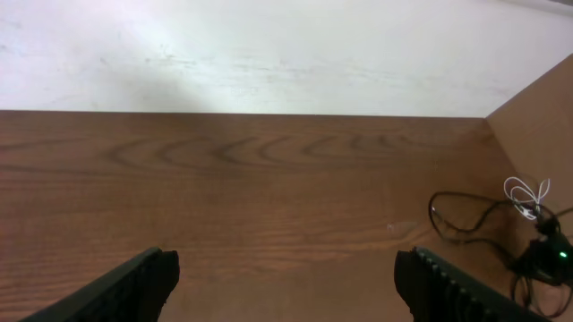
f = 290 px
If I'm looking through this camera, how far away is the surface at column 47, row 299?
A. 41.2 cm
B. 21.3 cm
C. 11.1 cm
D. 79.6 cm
A
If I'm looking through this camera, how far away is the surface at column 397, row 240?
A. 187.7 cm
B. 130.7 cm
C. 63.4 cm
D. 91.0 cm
C
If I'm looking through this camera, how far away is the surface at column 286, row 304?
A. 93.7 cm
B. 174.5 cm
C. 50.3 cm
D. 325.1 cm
C
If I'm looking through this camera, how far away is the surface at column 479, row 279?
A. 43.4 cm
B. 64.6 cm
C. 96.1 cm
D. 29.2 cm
B
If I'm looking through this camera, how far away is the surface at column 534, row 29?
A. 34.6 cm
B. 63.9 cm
B
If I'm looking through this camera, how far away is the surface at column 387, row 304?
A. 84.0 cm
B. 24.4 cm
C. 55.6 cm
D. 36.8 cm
C
